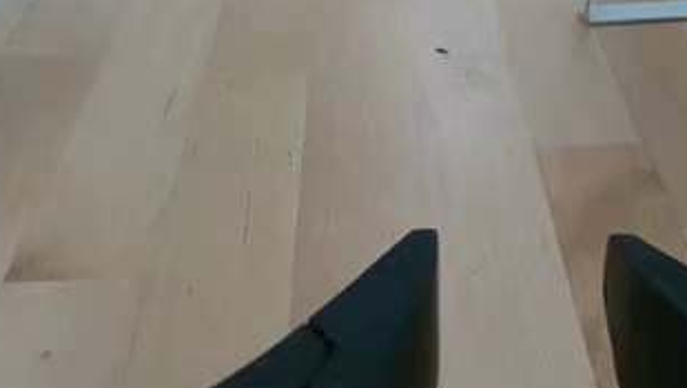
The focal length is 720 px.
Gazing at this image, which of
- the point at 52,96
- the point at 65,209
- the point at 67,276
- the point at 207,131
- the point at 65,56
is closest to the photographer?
the point at 67,276

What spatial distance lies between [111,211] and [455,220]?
0.12 metres

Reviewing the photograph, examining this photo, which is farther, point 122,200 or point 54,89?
point 54,89

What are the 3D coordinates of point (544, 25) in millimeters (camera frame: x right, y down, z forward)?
(100, -84, 347)

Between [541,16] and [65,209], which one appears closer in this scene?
[65,209]

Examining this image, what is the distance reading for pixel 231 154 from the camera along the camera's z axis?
0.29 meters

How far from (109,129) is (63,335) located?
0.320 feet

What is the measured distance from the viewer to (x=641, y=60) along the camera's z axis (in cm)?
32.1

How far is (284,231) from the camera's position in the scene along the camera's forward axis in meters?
0.26

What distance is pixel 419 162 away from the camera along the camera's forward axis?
0.28 metres

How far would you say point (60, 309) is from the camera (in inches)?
9.74

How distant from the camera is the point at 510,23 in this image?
35.0 centimetres

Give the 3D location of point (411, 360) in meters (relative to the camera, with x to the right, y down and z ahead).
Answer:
(0.008, 0.018, 0.080)

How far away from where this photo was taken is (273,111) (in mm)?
311

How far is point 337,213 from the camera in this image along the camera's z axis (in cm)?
26.8

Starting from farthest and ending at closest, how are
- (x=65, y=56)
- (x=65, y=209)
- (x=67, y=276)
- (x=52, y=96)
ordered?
1. (x=65, y=56)
2. (x=52, y=96)
3. (x=65, y=209)
4. (x=67, y=276)

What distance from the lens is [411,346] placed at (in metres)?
0.08

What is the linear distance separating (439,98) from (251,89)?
8.2cm

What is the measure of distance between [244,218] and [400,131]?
7.2cm

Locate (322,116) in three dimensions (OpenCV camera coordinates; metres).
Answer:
(-0.008, -0.033, 0.306)

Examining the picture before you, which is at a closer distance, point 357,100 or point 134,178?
point 134,178

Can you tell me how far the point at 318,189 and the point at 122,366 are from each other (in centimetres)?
8.9

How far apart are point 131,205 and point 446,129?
123 millimetres
